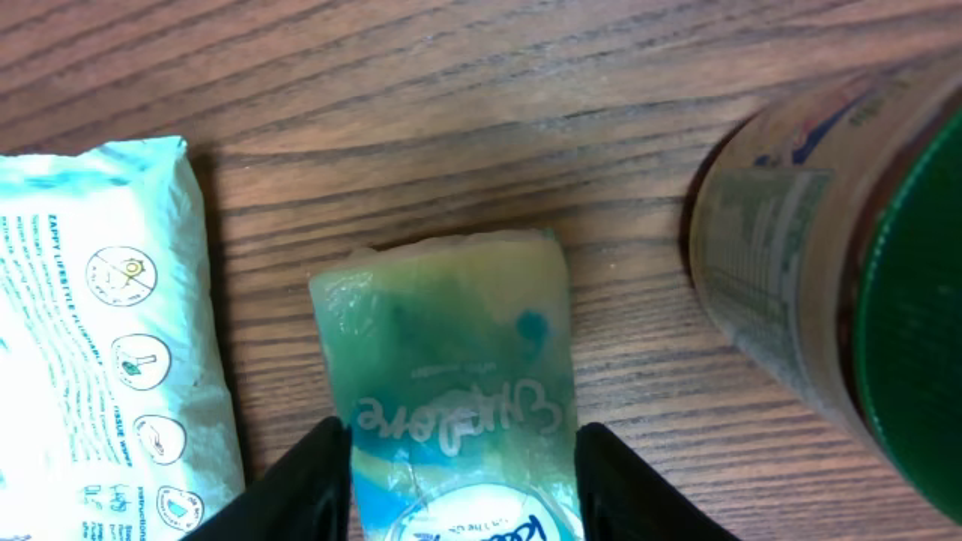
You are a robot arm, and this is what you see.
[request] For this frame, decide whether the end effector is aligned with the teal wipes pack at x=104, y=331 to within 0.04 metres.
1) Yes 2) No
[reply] 2) No
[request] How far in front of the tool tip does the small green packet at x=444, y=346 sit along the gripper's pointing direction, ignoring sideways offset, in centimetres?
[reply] 1.0 centimetres.
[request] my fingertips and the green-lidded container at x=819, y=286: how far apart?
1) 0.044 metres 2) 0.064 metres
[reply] 2) 0.064 metres
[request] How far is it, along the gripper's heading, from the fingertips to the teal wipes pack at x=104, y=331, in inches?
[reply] 0.6 inches.
